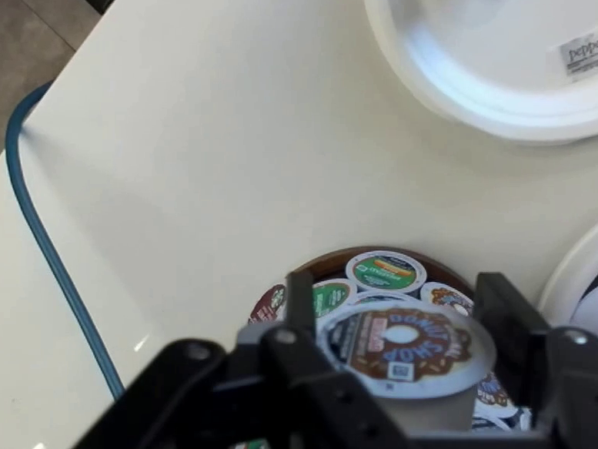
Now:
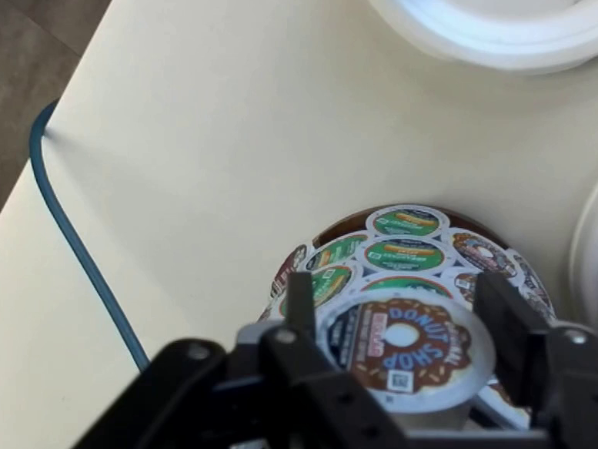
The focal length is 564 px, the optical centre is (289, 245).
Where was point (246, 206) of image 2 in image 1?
[230, 230]
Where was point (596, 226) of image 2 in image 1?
[564, 293]
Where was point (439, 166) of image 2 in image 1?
[425, 215]
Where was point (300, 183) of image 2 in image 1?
[288, 214]
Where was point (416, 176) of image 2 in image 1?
[403, 222]
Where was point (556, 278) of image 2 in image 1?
hidden
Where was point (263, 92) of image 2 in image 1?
[262, 121]
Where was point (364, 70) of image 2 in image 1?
[366, 114]
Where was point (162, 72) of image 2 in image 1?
[159, 86]
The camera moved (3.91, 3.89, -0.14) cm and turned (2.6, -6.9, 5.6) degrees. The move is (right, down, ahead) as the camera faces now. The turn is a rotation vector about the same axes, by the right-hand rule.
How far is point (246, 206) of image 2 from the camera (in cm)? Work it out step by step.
In image 1: (230, 230)
Lens distortion: small
Without the rotation = (230, 230) rotated by (-2.6, 6.9, -5.6) degrees = (298, 258)
Parallax in x = 298 - 246 = 52 px
Pixels from centre = 298 - 289 = 9 px
Depth = (focal length * move right - pixels from centre * move ahead) / parallax = (564 * 3.91 - 9 * (-0.14)) / 52 = (2205.24 - (-1.26)) / 52 = 2206.5 / 52 = 42.4 cm
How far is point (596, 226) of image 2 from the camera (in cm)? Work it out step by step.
In image 1: (564, 293)
Lens distortion: small
Without the rotation = (564, 293) rotated by (-2.6, 6.9, -5.6) degrees = (660, 291)
Parallax in y = 291 - 226 = 65 px
Pixels from centre = 291 - 245 = 46 px
Depth = (focal length * move down - pixels from centre * move ahead) / parallax = (564 * 3.89 - 46 * (-0.14)) / 65 = (2193.96 - (-6.44)) / 65 = 2200.4 / 65 = 33.9 cm
